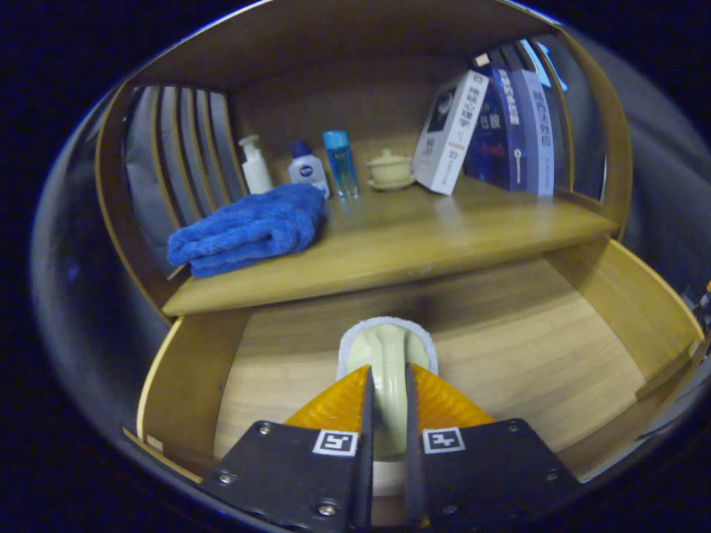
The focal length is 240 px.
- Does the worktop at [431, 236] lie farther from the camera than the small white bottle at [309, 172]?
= no
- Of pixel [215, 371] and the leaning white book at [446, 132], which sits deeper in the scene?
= leaning white book at [446, 132]
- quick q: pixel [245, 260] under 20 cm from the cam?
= no
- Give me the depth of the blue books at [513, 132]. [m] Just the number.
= 0.243
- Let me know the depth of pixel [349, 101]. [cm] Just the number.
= 37.7
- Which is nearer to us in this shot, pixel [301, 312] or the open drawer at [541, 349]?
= open drawer at [541, 349]
